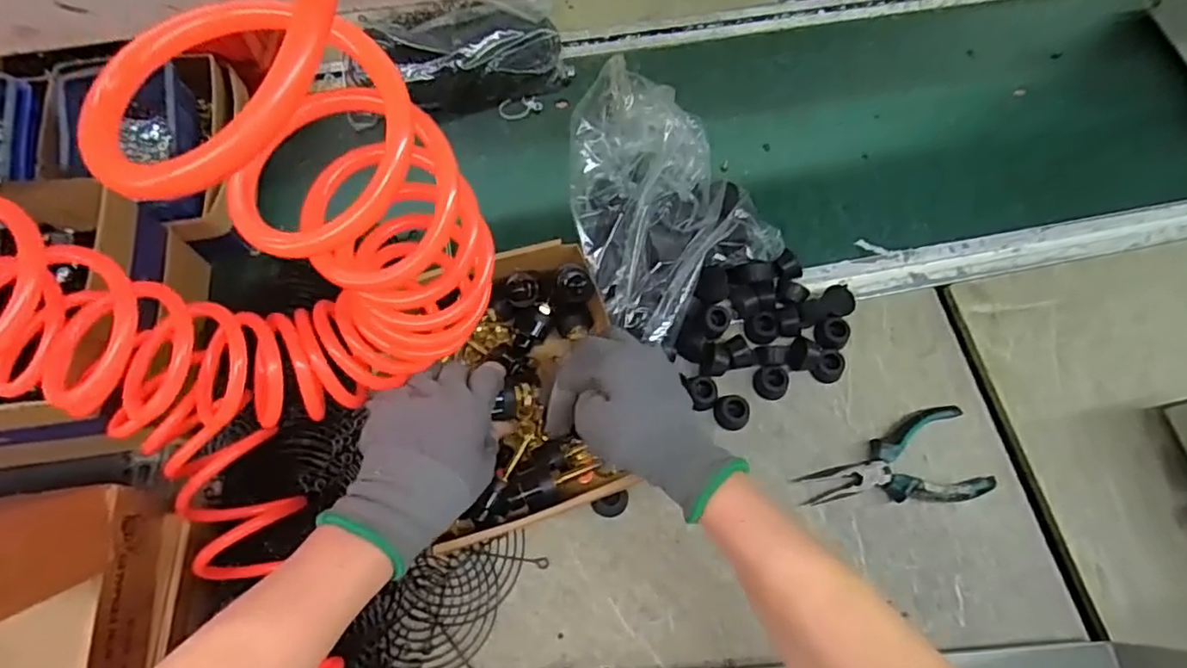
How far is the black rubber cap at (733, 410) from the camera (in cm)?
53.3
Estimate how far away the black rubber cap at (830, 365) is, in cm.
54.6
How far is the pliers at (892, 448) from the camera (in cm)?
52.0
